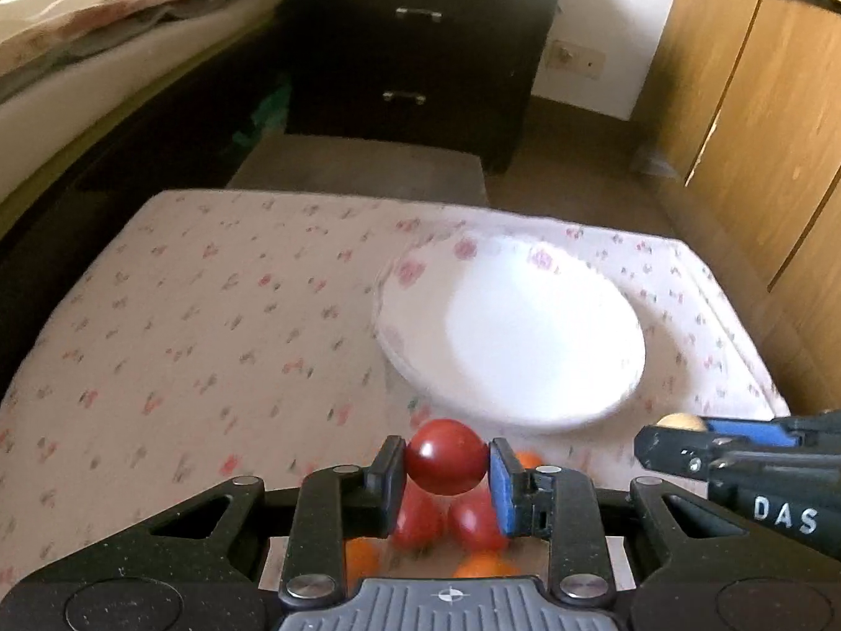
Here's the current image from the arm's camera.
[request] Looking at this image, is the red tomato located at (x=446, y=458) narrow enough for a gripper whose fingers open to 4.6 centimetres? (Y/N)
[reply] Y
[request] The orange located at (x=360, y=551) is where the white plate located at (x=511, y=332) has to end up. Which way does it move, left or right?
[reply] left
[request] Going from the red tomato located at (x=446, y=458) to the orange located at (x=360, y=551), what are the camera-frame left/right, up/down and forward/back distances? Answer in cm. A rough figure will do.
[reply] 4 left, then 6 down, then 4 forward
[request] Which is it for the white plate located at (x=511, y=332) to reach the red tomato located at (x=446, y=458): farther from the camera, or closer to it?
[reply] closer
